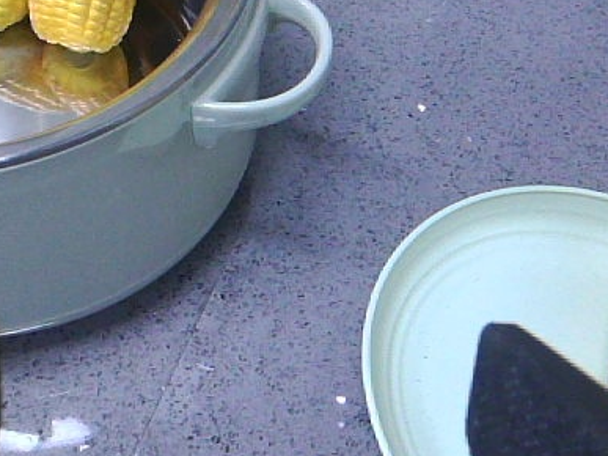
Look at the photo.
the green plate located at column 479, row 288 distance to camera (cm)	37.5
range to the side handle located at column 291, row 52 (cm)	46.1
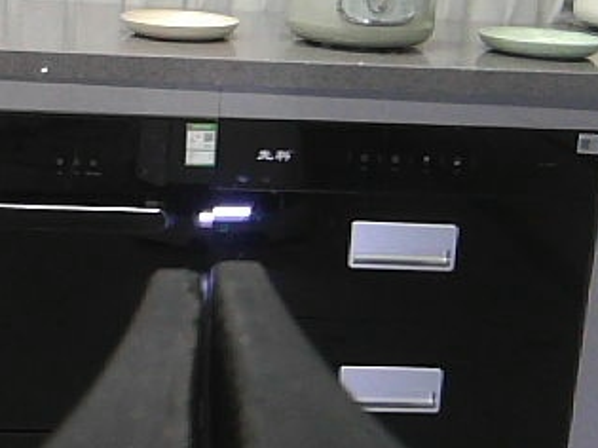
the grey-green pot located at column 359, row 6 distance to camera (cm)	140.8
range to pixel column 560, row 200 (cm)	148.1
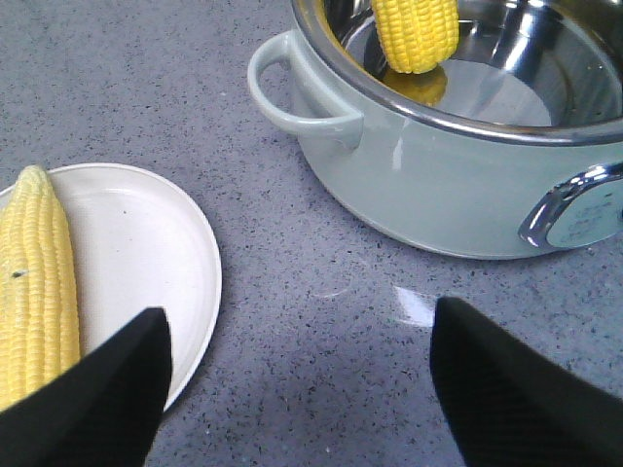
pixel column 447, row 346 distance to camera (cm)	11.0
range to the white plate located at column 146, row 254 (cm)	33.0
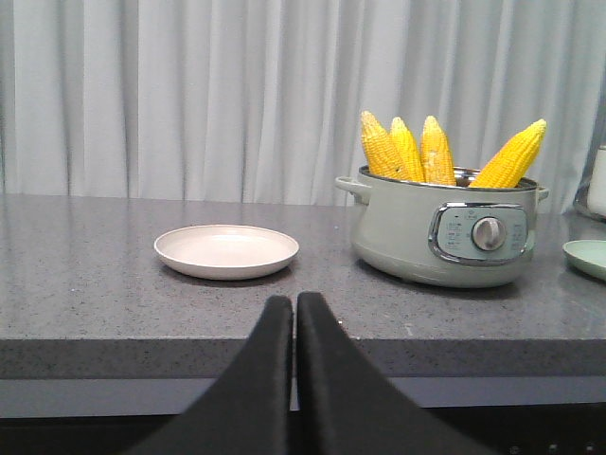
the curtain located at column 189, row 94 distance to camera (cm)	100.4
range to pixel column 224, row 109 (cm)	101.0
